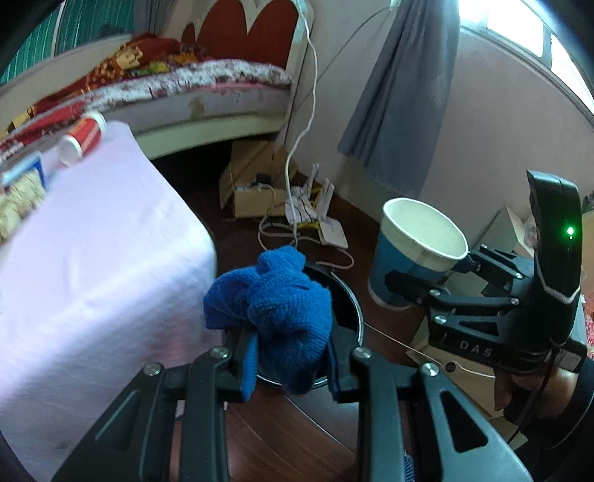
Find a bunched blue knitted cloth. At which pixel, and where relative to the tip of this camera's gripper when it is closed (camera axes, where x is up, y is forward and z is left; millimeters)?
(275, 308), offset (13, -42, 6)

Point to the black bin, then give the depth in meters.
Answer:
(353, 308), 0.383 meters

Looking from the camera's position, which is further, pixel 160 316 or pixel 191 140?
pixel 191 140

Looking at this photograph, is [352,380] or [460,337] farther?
[460,337]

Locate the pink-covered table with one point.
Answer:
(93,260)

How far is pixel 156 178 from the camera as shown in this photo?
7.88 inches

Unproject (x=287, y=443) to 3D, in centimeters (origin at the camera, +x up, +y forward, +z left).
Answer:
(-42.7, 37.9, 0.6)

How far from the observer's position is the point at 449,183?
1.995 feet

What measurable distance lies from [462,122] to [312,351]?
2.644ft

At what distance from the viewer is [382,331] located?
62.7 centimetres

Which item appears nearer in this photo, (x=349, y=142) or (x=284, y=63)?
(x=349, y=142)

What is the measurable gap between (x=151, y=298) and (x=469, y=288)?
961mm

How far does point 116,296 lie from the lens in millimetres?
117

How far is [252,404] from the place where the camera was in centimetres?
43.2

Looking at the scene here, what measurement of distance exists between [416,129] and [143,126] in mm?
763

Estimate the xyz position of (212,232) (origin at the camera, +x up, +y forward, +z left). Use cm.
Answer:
(7.3, 78.0, 28.0)

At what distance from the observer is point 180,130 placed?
1.953 ft

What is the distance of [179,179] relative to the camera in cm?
94.4

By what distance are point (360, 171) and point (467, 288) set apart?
0.635m

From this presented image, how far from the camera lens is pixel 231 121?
28.29 inches
